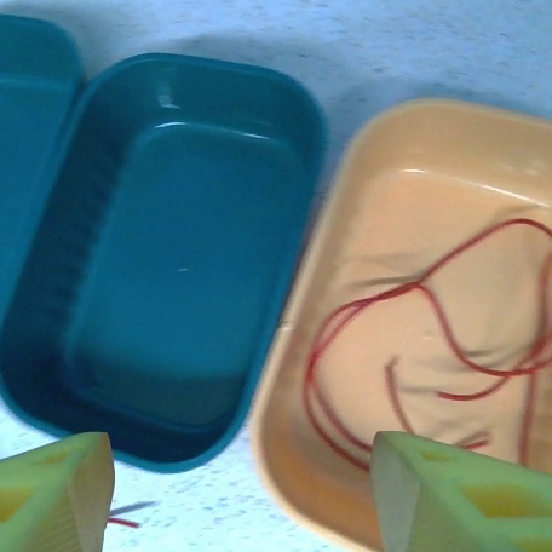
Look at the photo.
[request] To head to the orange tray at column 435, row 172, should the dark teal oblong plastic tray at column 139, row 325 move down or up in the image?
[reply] up
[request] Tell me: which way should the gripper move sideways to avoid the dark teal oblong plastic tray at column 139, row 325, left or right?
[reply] right
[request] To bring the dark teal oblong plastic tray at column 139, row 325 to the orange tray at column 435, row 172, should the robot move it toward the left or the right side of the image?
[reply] right
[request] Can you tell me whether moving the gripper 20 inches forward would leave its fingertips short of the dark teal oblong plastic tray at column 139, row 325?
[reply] no
